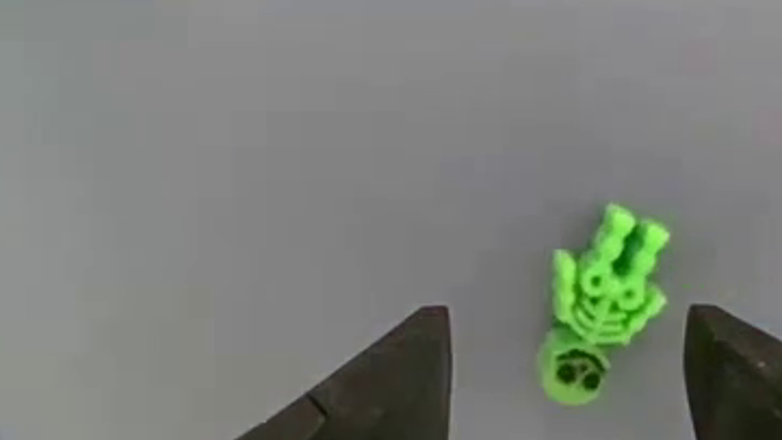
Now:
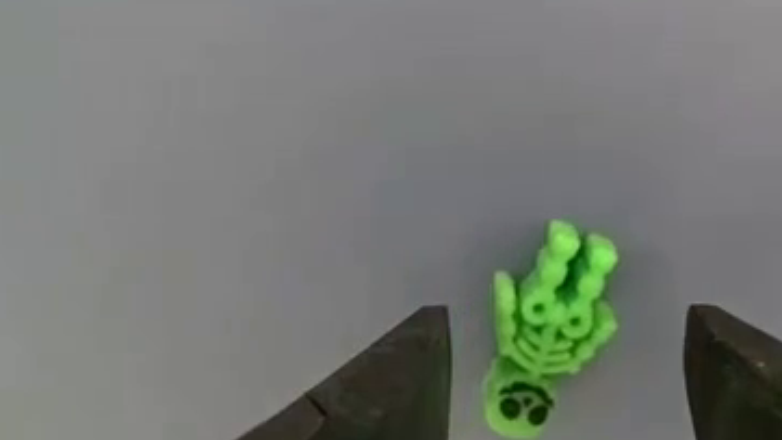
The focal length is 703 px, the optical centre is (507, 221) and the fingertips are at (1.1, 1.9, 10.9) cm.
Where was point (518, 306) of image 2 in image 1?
[577, 278]
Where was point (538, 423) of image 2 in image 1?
[592, 389]
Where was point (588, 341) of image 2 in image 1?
[639, 313]
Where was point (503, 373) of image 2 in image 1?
[561, 341]
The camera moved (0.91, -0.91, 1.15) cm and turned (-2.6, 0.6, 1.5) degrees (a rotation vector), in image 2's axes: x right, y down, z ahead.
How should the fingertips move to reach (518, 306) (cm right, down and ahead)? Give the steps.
Match in image 1: (577, 278)
Lens distortion: small
With the camera's turn undone = (577, 278) rotated by (2.6, -0.6, -1.5) degrees = (570, 244)
Disparity in y = 244 - 306 = -62 px
Pixels from centre = 244 - 221 = 23 px
Depth = (focal length * move down - pixels from centre * move ahead) / disparity = (703 * (-0.91) - 23 * 1.15) / (-62) = (-639.73 - 26.45) / (-62) = -666.18 / (-62) = 10.7 cm
Right of the camera = (x - centre x) * depth / focal length = (518 - 507) * 10.7 / 703 = 0.2 cm
Down from the camera = (y - centre y) * depth / focal length = (306 - 221) * 10.7 / 703 = 1.3 cm
Offset = (right, down, depth) - fingertips = (0.2, 1.3, 10.7) - (1.1, 1.9, 10.9) = (-0.9, -0.6, -0.2) cm
Between the fingers? yes
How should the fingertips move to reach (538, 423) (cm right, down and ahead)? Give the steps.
Match in image 1: (592, 389)
Lens distortion: small
With the camera's turn undone = (592, 389) rotated by (2.6, -0.6, -1.5) degrees = (588, 353)
Disparity in y = 353 - 423 = -70 px
Pixels from centre = 353 - 221 = 132 px
Depth = (focal length * move down - pixels from centre * move ahead) / disparity = (703 * (-0.91) - 132 * 1.15) / (-70) = (-639.73 - 151.8) / (-70) = -791.53 / (-70) = 11.3 cm
Right of the camera = (x - centre x) * depth / focal length = (538 - 507) * 11.3 / 703 = 0.5 cm
Down from the camera = (y - centre y) * depth / focal length = (423 - 221) * 11.3 / 703 = 3.2 cm
Offset = (right, down, depth) - fingertips = (0.5, 3.2, 11.3) - (1.1, 1.9, 10.9) = (-0.6, 1.3, 0.4) cm
Between the fingers? maybe
